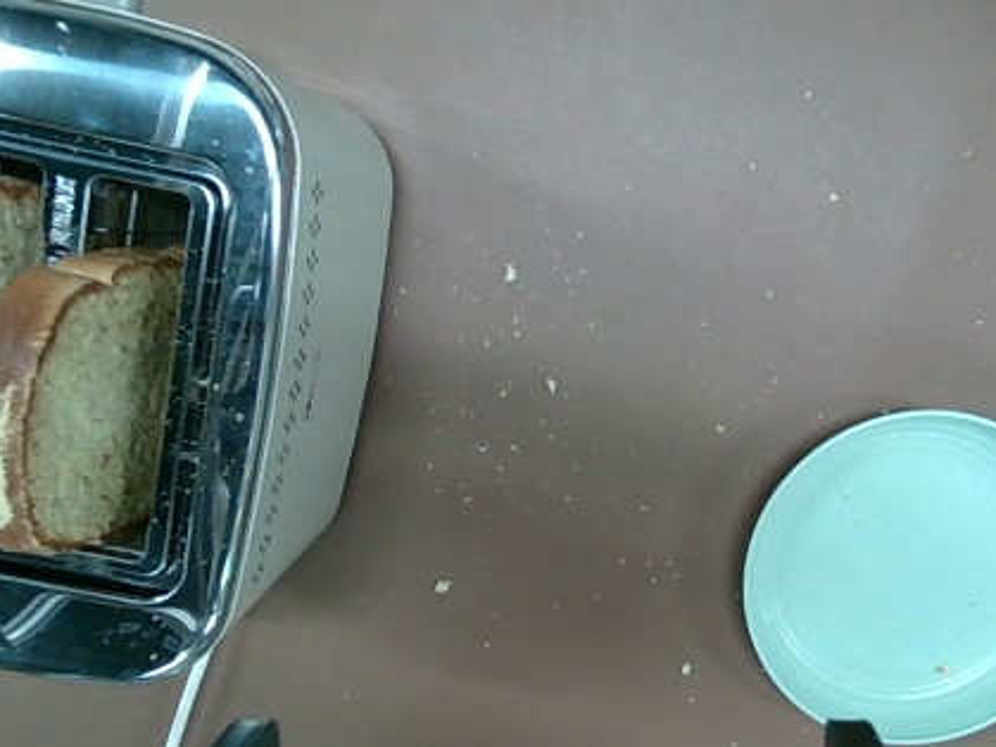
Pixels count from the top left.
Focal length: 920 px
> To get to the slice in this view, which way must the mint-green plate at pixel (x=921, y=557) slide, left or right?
left
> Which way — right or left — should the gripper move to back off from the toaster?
right
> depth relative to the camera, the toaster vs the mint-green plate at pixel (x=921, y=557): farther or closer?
closer
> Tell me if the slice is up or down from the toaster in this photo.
down
